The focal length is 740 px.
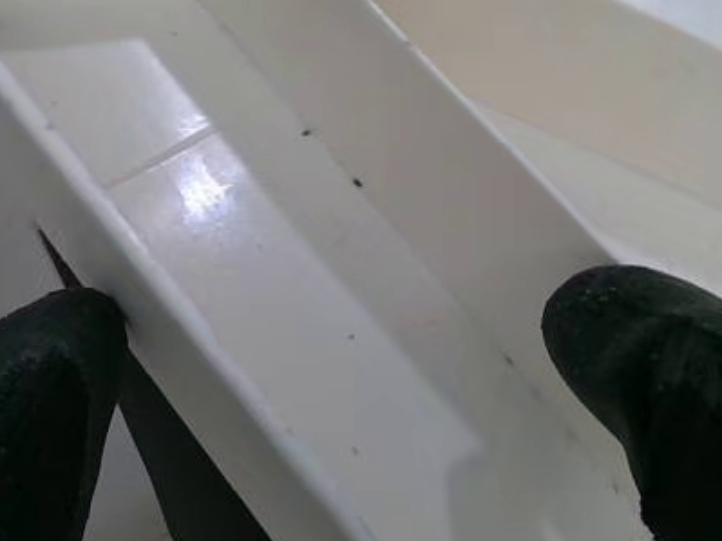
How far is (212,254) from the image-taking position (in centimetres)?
13.1

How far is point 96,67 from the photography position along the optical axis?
0.139m

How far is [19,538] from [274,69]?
10.7cm

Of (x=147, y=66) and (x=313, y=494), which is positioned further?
(x=147, y=66)

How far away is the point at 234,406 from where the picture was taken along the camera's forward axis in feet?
0.281

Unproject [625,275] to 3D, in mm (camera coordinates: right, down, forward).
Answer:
(35, 1, 102)

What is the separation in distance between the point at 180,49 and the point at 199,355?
0.281 ft

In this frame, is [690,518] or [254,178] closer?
[690,518]

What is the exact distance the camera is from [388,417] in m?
0.132

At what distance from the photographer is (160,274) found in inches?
3.41

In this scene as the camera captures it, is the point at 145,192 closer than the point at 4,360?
No

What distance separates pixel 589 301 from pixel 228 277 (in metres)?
0.061

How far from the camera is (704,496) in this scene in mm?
76

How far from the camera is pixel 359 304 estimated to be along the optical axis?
0.141m

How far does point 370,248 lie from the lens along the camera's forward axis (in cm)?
14.8

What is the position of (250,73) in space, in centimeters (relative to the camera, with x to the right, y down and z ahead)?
(-2.4, -4.2, 15.3)

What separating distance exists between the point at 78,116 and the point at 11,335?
0.221 feet

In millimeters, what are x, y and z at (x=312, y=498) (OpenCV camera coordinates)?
(-5, 25, 81)

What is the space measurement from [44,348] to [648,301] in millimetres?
69

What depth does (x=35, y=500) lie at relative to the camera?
7.2cm
